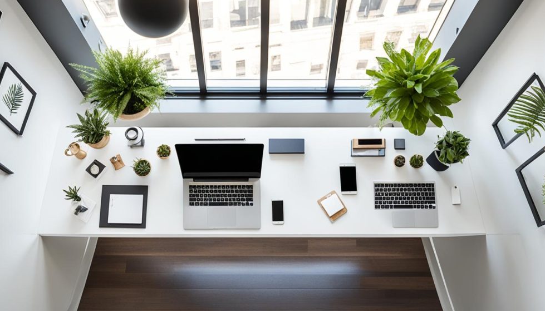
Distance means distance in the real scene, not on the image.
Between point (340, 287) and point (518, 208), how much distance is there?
133cm

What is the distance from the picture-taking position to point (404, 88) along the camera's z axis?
200cm

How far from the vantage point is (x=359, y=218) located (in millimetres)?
2179

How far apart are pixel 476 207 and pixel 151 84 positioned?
206cm

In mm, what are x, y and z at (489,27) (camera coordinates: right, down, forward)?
(1357, -800, 2296)

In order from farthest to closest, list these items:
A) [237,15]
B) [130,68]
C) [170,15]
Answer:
[237,15]
[130,68]
[170,15]

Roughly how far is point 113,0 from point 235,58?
914mm

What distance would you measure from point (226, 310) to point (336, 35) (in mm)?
2120

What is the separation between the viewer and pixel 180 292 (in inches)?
109

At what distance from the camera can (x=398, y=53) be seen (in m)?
2.04

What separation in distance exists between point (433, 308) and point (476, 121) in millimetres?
1389

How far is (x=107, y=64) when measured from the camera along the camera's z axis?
6.79 feet

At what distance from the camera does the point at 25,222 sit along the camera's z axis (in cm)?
217

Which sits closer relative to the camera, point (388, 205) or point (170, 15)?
point (170, 15)

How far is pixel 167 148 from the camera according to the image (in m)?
2.33

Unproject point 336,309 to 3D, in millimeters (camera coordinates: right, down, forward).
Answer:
(468, 1123, 2702)

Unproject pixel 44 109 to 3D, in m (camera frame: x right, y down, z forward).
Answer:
(-1.46, -0.30, 2.38)

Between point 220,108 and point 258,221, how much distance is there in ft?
3.97

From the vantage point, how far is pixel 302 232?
2143 millimetres

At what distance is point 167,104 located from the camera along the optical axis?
3.03 m

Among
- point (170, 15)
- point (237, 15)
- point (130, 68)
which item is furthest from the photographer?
point (237, 15)

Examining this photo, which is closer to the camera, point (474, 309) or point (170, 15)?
point (170, 15)

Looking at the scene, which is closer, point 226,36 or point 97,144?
point 97,144
